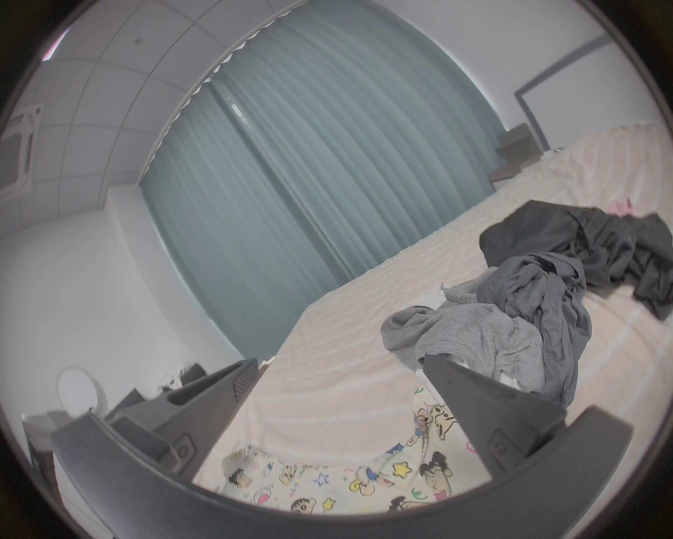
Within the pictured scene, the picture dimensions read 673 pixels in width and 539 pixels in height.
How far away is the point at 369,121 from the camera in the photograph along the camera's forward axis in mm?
1035

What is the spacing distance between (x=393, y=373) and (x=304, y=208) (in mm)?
1224

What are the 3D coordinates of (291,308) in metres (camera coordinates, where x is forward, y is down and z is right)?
(1.583, 0.348, -0.401)

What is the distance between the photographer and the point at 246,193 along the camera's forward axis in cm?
133.5

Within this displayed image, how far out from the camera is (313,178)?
1217mm

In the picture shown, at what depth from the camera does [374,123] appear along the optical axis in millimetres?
1035

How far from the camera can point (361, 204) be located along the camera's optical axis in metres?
1.22

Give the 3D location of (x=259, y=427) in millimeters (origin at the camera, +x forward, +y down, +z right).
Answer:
(371, 426, -208)

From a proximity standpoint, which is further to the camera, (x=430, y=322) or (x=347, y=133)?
(x=347, y=133)

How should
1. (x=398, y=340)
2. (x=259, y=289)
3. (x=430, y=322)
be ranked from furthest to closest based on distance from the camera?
(x=259, y=289), (x=398, y=340), (x=430, y=322)

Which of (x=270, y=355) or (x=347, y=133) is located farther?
(x=270, y=355)

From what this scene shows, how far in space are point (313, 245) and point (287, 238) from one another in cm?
22.2

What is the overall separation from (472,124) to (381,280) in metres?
1.41

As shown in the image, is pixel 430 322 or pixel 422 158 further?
pixel 422 158

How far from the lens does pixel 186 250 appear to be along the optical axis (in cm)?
162.8

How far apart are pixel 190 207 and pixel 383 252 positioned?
1892mm

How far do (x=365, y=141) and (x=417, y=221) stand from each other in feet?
2.17

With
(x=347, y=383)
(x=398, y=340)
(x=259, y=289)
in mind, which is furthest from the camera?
(x=259, y=289)

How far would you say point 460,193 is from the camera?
3.515 feet

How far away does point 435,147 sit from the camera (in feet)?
3.32

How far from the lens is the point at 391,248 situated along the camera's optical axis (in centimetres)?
127.0

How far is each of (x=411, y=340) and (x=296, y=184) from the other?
1.29 metres

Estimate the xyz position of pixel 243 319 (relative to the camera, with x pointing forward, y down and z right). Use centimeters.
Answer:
(174.4, 52.5, -97.1)
